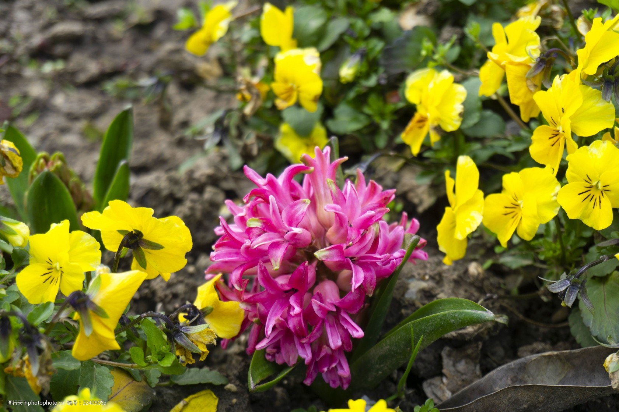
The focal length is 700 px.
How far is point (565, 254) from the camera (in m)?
0.31
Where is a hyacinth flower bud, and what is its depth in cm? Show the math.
Position in the image: (64, 177)
Endpoints: (37, 155), (94, 206)
Span in the image = √((94 - 37)² + (206 - 155)²) = 76 px
Real span ≈ 4.0 cm
Distance = focal length × real span / span in the image = 700 × 4.0 / 76 = 36.8 cm
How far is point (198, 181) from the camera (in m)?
0.43
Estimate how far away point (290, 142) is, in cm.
42.5
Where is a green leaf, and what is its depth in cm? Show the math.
Position in the image: (423, 326)
Endpoints: (353, 375), (474, 302)
Span in the image = √((474 - 353)² + (375 - 302)²) = 141 px
Real span ≈ 5.9 cm
Distance = focal length × real span / span in the image = 700 × 5.9 / 141 = 29.3 cm
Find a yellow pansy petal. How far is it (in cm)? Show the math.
Position in the image: (450, 237)
Endpoints: (445, 208), (455, 259)
Span in the image = √((455 - 445)² + (259 - 208)²) = 52 px
Real span ≈ 2.4 cm
Distance = focal length × real span / span in the image = 700 × 2.4 / 52 = 32.3 cm
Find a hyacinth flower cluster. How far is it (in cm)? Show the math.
Position in the image: (309, 262)
Endpoints: (288, 363), (329, 149)
Span in the image = √((329 - 288)² + (363 - 149)²) = 218 px
Real span ≈ 9.2 cm
Distance = focal length × real span / span in the image = 700 × 9.2 / 218 = 29.5 cm
